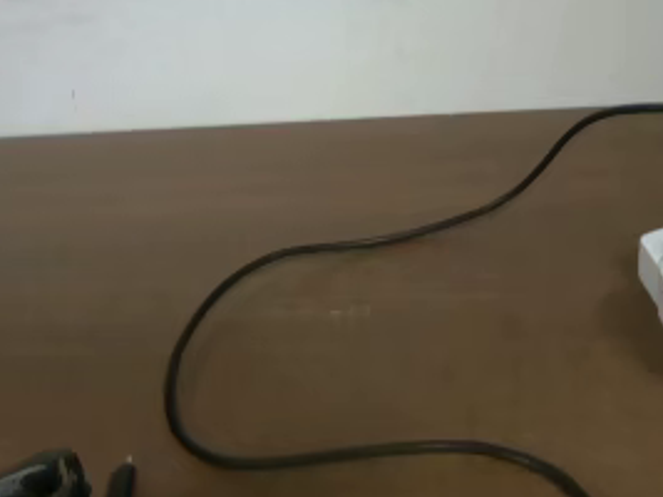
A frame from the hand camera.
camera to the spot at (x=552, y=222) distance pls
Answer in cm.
The spot at (x=552, y=222) lies at roughly 46.1cm from the camera.
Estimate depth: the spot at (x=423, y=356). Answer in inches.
The distance between the lens and the spot at (x=423, y=356) is 15.1in.
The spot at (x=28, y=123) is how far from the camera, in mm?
The spot at (x=28, y=123) has a depth from the camera of 697mm.
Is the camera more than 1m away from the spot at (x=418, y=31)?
no
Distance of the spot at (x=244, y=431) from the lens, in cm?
From the viewpoint of this photo, the spot at (x=244, y=431) is 36.4cm away.
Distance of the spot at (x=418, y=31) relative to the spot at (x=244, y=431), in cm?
In the real scene, the spot at (x=244, y=431) and the spot at (x=418, y=31) are separated by 34.4cm, point to point.
